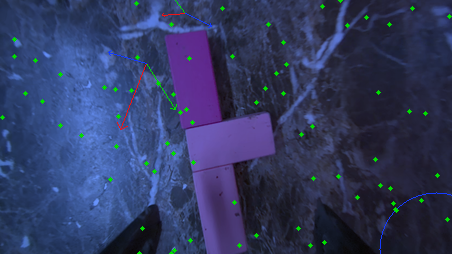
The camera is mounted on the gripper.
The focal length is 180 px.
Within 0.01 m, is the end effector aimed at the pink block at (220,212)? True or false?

False.

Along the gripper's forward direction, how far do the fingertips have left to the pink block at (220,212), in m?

0.024 m.

